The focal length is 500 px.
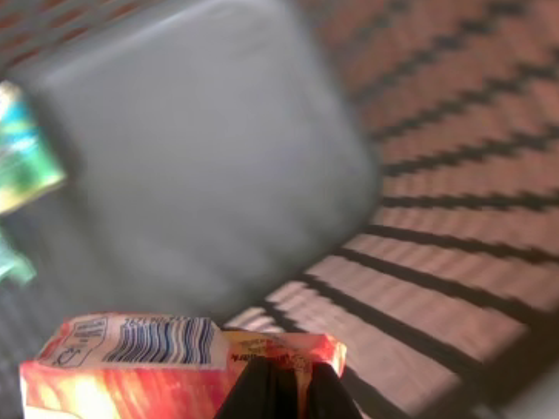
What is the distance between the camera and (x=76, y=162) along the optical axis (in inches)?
14.31

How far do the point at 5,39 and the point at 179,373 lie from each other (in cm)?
28.8

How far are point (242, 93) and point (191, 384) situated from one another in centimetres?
32.0

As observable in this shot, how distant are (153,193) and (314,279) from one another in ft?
0.447

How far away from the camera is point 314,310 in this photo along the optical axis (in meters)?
0.314

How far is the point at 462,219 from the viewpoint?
1.013 feet

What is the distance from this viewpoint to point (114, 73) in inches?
14.57

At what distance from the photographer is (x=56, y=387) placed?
0.102 metres

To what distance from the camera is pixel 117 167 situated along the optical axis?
0.370 metres

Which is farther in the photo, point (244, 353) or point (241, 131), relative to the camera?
point (241, 131)

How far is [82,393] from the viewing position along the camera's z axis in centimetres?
10.1

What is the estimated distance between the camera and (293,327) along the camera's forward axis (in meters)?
0.309

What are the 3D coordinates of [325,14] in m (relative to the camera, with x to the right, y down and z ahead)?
(0.034, -0.143, 0.366)

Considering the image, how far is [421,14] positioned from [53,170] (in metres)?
0.253

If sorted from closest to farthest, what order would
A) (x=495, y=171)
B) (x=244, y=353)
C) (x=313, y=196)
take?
(x=244, y=353), (x=495, y=171), (x=313, y=196)

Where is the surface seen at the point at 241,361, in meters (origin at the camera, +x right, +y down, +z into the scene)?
(-0.008, 0.030, 0.100)

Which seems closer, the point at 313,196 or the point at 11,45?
the point at 11,45

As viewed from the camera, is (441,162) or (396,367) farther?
(441,162)

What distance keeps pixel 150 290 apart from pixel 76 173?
101 mm

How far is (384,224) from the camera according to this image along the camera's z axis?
0.385 meters

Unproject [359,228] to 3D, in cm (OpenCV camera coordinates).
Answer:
(6.5, 1.6, 40.3)

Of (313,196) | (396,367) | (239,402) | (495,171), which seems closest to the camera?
(239,402)

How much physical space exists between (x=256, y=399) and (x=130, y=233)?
31.6 centimetres
